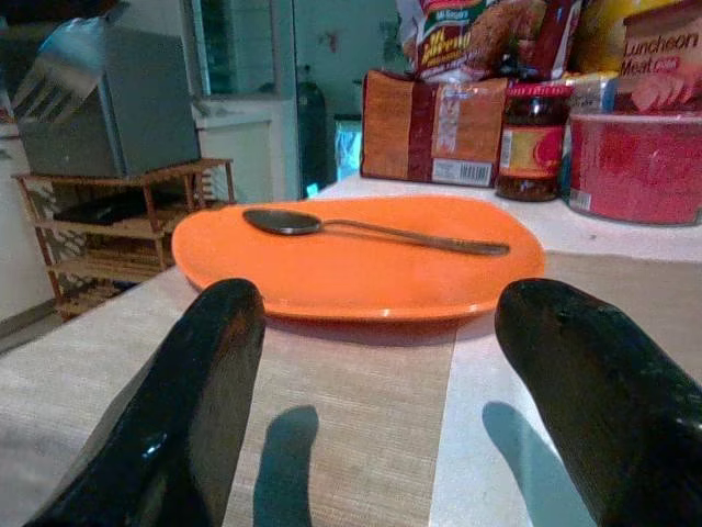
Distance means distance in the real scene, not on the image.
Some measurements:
straight-line distance the spot at (377, 509) to the spot at (335, 315): 7.6 cm
the spot at (398, 376) to the spot at (246, 348) straight line: 9.6 cm
line length the spot at (593, 182) to the spot at (289, 467): 35.9 cm
the spot at (398, 376) depth estimate: 17.2 cm
nearest to cam (the spot at (682, 38)|the spot at (246, 348)): the spot at (246, 348)
the spot at (289, 467) vs the spot at (593, 182) nearer: the spot at (289, 467)
the spot at (335, 315) depth from viewpoint: 17.9 cm
